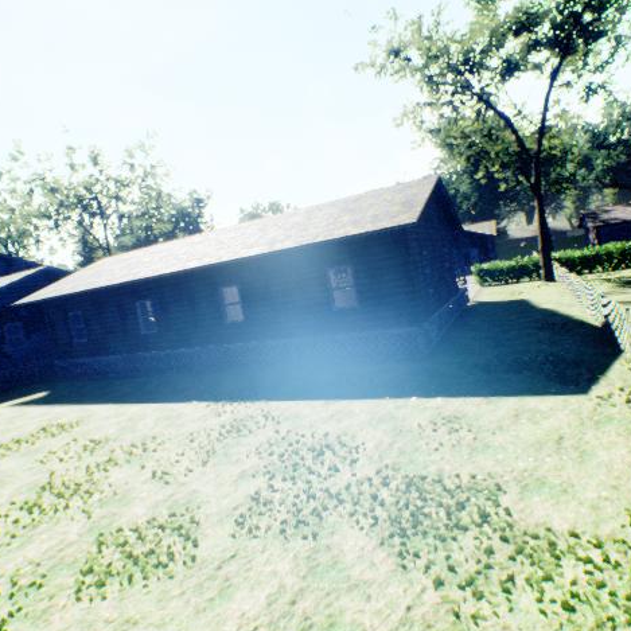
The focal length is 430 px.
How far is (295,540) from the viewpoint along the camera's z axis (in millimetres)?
5849

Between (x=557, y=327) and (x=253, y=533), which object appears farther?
(x=557, y=327)

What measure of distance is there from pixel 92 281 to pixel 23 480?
44.4 feet

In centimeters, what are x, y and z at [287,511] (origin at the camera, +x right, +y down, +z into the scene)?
(-44, 293, 655)

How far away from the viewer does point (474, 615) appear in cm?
421

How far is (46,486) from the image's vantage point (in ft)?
29.3

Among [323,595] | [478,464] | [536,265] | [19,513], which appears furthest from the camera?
[536,265]

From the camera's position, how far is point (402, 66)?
2811cm

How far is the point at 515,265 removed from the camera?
1379 inches

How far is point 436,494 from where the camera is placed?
6346mm

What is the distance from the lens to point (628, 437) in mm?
7179

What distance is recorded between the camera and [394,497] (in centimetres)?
648

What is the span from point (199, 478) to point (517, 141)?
1256 inches

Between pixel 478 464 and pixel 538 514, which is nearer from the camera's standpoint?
pixel 538 514

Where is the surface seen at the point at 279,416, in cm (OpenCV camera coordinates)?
(-95, 257, 1113)

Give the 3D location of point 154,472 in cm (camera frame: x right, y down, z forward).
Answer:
(-329, 317, 875)

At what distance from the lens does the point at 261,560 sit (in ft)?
18.2

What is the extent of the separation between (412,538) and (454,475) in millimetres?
1693

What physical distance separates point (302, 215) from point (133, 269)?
854 centimetres

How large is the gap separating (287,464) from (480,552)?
12.9 feet

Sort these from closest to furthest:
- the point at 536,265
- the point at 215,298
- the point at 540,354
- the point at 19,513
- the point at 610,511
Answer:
the point at 610,511, the point at 19,513, the point at 540,354, the point at 215,298, the point at 536,265

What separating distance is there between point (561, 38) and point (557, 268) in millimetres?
14320

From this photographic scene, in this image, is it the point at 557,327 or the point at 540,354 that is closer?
the point at 540,354
